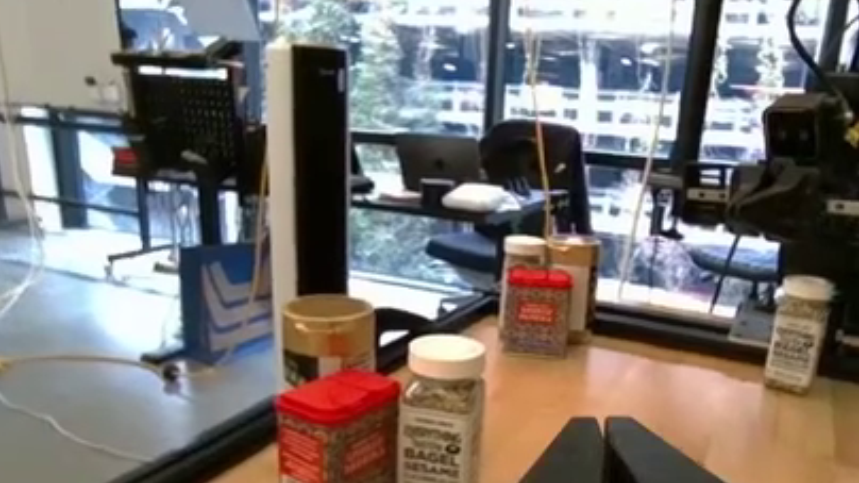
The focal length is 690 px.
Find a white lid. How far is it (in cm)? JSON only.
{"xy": [447, 356], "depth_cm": 39.1}
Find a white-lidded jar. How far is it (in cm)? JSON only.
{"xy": [804, 296], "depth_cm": 64.6}
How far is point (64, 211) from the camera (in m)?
4.205
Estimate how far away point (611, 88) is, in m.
3.291
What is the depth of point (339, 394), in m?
0.393
